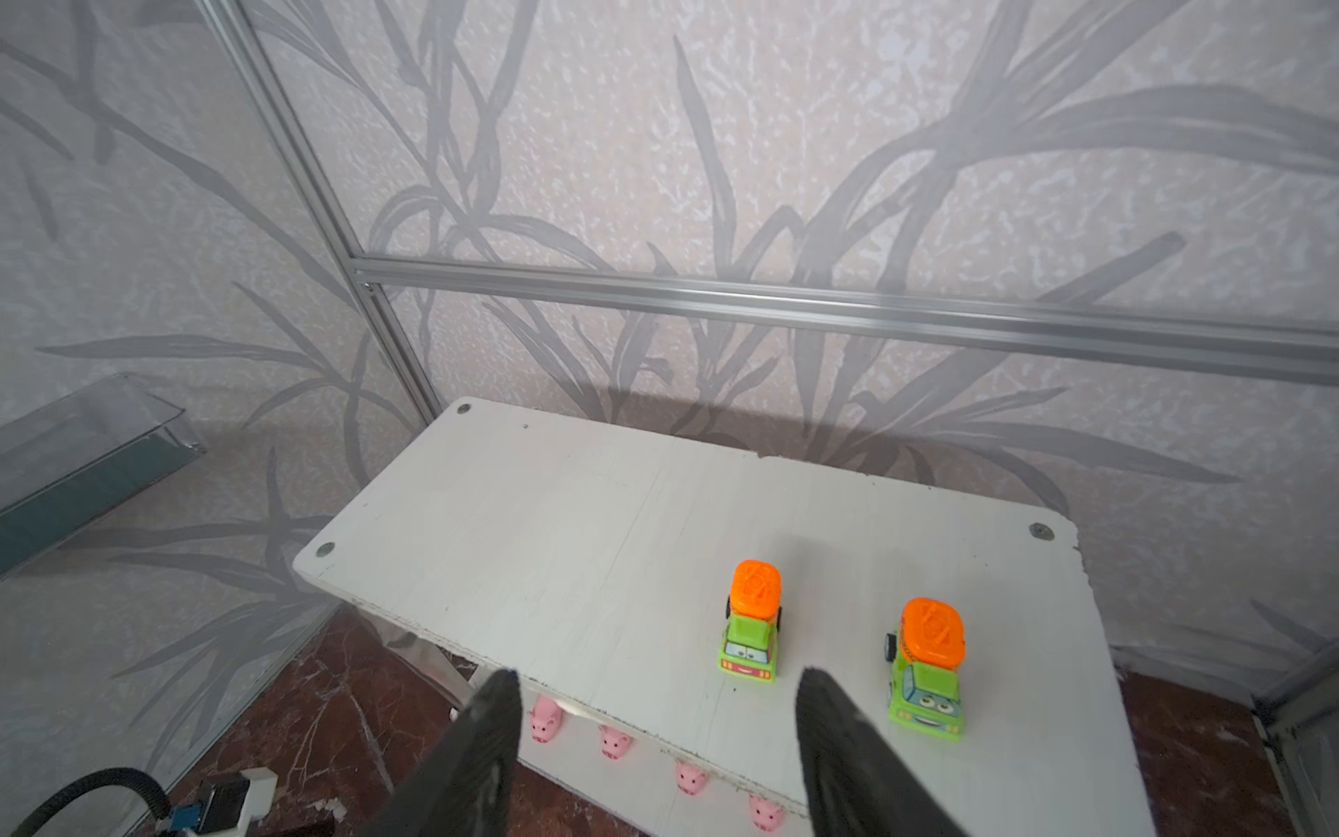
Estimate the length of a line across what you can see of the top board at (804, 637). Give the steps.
True span ≈ 50.4 cm
Edge pixels: (311, 542), (1121, 699)
Span in pixels = √((1121 − 311)² + (699 − 542)²) = 825 px
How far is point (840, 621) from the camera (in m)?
0.265
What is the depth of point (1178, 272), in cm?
34.8
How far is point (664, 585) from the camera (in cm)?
29.6
